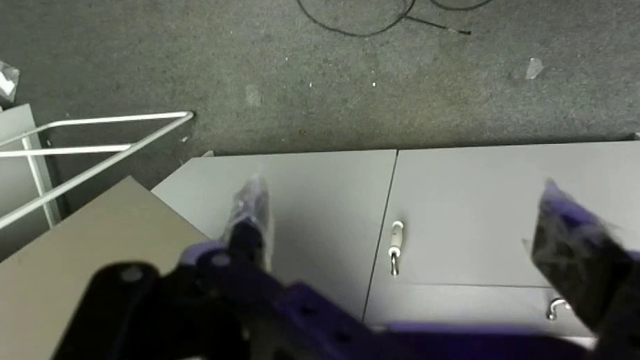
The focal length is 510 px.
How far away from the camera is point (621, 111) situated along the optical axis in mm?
1451

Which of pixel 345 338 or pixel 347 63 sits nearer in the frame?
pixel 345 338

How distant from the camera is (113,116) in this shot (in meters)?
1.844

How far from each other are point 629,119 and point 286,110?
3.282ft

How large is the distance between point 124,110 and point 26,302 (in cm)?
163.1

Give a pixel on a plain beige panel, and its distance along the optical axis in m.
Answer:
[79,251], 0.370 m

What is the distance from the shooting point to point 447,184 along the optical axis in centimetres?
125.0

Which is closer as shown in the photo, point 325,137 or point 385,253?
point 385,253

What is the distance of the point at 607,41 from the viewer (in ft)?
4.599

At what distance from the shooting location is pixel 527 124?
4.975ft

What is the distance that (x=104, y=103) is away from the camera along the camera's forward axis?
1836mm

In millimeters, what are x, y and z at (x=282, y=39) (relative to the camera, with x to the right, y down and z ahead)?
(-120, -448, 1597)

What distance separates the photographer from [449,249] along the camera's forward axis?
978mm

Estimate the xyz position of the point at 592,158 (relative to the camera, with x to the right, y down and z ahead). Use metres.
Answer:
(0.678, -0.054, 1.300)

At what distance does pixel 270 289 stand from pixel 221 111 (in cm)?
168.2

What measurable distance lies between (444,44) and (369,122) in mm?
323

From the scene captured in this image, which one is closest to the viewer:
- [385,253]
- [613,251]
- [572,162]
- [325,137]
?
[613,251]

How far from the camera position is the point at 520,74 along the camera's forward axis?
147.7 cm
